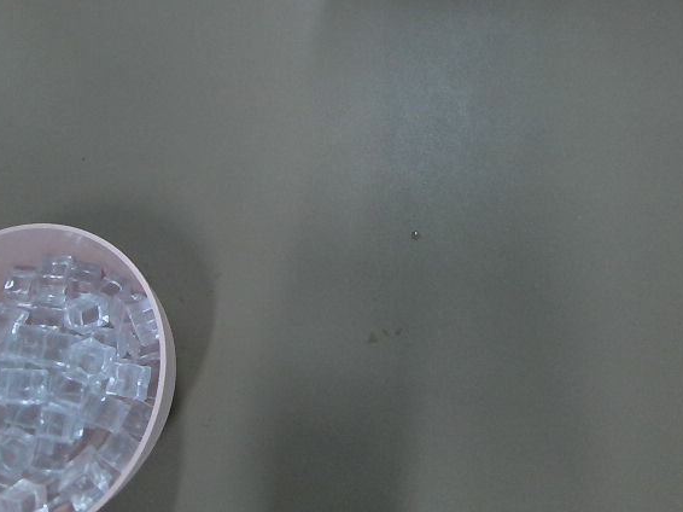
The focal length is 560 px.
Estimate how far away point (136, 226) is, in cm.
47.8
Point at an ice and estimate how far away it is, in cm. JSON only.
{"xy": [128, 378], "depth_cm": 37.9}
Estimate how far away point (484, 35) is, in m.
0.494
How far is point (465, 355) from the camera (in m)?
0.411
